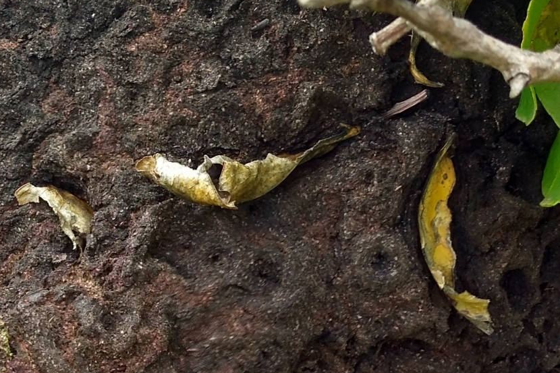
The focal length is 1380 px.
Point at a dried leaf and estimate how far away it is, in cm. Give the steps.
Location: (231, 173)
Edge pixels: (154, 181), (355, 133)
Apparent size = sqrt((355 - 154)^2 + (181 - 133)^2) = 207 px
Actual size: about 4.1 cm
Distance = focal length * actual size / apparent size = 1380 * 4.1 / 207 = 27.3 cm
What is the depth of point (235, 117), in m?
0.281
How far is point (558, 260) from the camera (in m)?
0.295
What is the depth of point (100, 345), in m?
0.267
